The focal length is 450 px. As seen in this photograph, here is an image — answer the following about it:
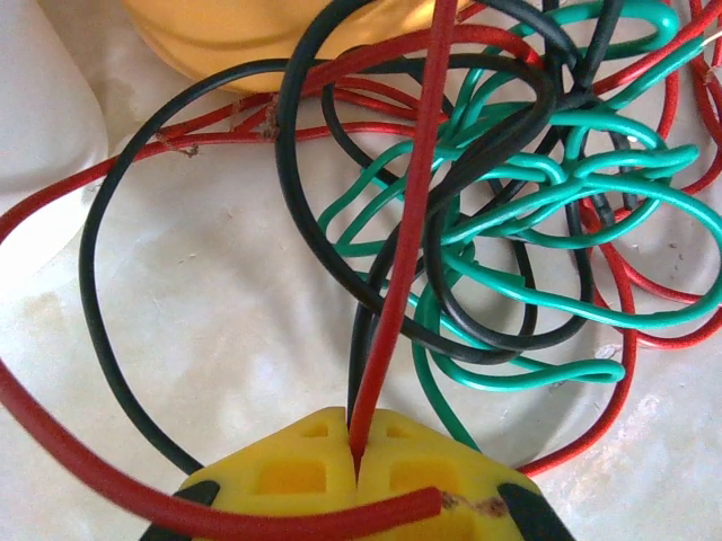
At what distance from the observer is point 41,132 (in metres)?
0.094

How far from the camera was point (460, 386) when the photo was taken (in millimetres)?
120

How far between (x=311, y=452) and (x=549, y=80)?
79 millimetres

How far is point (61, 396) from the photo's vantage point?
115 mm

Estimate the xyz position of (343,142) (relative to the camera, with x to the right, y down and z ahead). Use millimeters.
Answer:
(-3, -38, 129)

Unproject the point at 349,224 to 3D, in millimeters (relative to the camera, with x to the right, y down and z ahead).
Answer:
(-1, -15, 132)

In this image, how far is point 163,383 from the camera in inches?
4.61

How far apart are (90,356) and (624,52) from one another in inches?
5.76

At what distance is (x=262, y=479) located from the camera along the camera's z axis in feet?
0.220

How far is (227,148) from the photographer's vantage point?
0.138 meters

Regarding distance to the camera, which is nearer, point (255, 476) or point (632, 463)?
point (255, 476)

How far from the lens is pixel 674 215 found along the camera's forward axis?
5.45 inches

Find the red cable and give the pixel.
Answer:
[413, 225]

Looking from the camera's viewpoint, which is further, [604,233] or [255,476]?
[604,233]

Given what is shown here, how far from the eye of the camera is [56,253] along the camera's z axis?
123 mm

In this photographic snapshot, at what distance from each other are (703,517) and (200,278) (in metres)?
0.148

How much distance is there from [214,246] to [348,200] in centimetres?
4.1

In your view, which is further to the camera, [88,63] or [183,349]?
[88,63]
